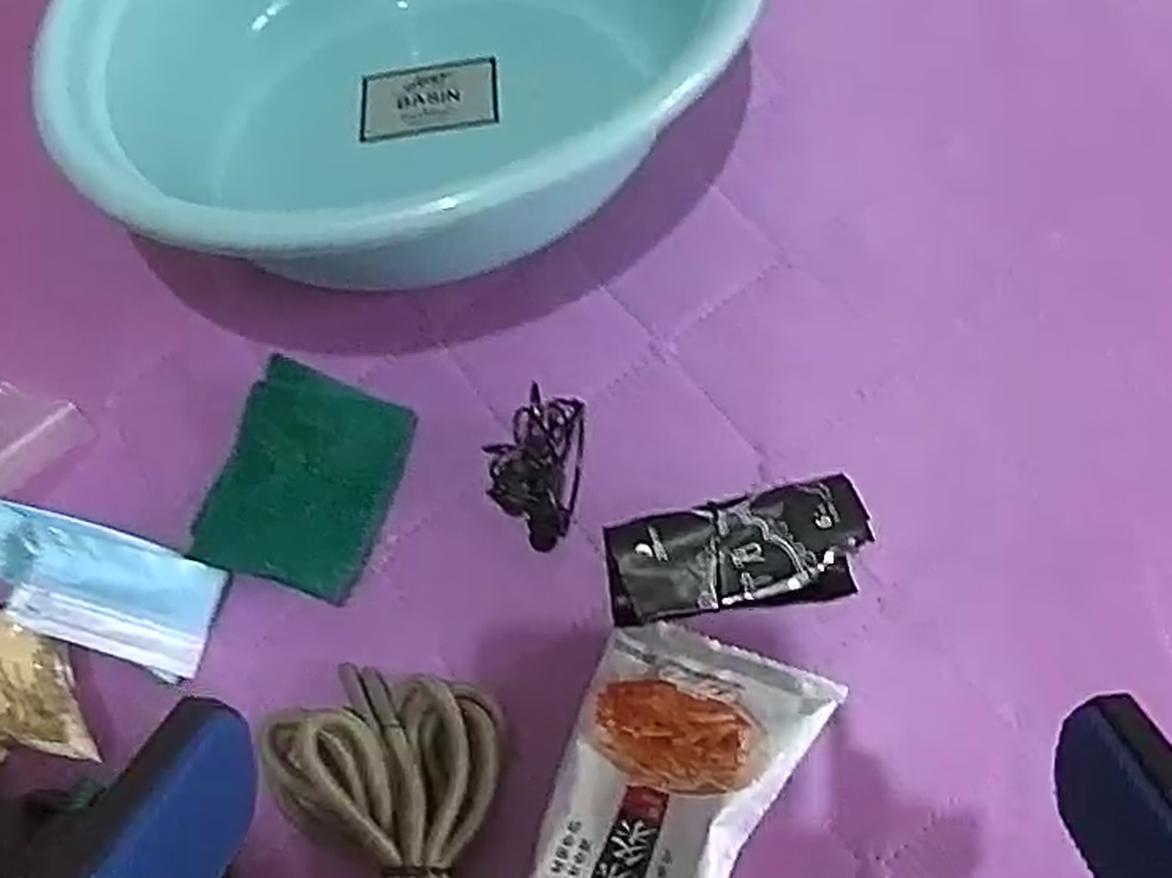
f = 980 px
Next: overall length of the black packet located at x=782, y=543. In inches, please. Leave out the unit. 3.1
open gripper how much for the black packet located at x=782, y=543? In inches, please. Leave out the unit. 1.3
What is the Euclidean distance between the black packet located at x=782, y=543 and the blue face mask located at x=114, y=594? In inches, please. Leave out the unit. 8.0
